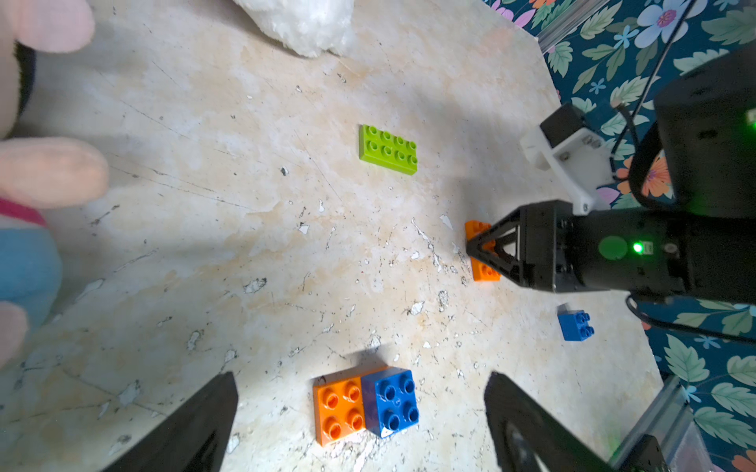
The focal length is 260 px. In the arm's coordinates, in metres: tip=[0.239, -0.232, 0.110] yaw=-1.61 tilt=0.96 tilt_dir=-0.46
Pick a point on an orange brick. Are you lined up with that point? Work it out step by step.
Orange brick: at (340, 410)
Going straight down, the gripper lands at: (289, 369)
Error right in the image ≈ 0.033 m
Error up in the image ≈ -0.024 m
Image right, in the arm's axes = (cos(yaw), sin(yaw)) = (cos(-1.61), sin(-1.61)) = (-0.039, -0.999)
Image up, in the arm's axes = (-sin(yaw), cos(yaw)) = (0.999, -0.039)
Move = error right * image right + error up * image up = 0.033 * (-0.039, -0.999) + (-0.024) * (0.999, -0.039) = (-0.025, -0.032) m
New position = tip + move = (0.239, -0.232) + (-0.025, -0.032) = (0.214, -0.264) m
Length of the move = sqrt((-0.025)^2 + (-0.032)^2) = 0.041 m
Lined up (within 0.02 m)? 0.041 >= 0.02, so no
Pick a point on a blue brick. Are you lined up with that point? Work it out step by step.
Blue brick: at (390, 402)
Going straight down, the gripper lands at: (289, 369)
Error right in the image ≈ 0.060 m
Error up in the image ≈ -0.020 m
Image right, in the arm's axes = (cos(yaw), sin(yaw)) = (cos(-1.61), sin(-1.61)) = (-0.039, -0.999)
Image up, in the arm's axes = (-sin(yaw), cos(yaw)) = (0.999, -0.039)
Move = error right * image right + error up * image up = 0.060 * (-0.039, -0.999) + (-0.020) * (0.999, -0.039) = (-0.022, -0.059) m
New position = tip + move = (0.239, -0.232) + (-0.022, -0.059) = (0.217, -0.291) m
Length of the move = sqrt((-0.022)^2 + (-0.059)^2) = 0.063 m
Lined up (within 0.02 m)? 0.063 >= 0.02, so no
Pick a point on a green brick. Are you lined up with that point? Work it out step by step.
Green brick: at (384, 150)
Going straight down, the gripper lands at: (289, 369)
Error right in the image ≈ 0.066 m
Error up in the image ≈ 0.177 m
Image right, in the arm's axes = (cos(yaw), sin(yaw)) = (cos(-1.61), sin(-1.61)) = (-0.039, -0.999)
Image up, in the arm's axes = (-sin(yaw), cos(yaw)) = (0.999, -0.039)
Move = error right * image right + error up * image up = 0.066 * (-0.039, -0.999) + 0.177 * (0.999, -0.039) = (0.174, -0.073) m
New position = tip + move = (0.239, -0.232) + (0.174, -0.073) = (0.413, -0.305) m
Length of the move = sqrt(0.174^2 + (-0.073)^2) = 0.189 m
Lined up (within 0.02 m)? 0.189 >= 0.02, so no
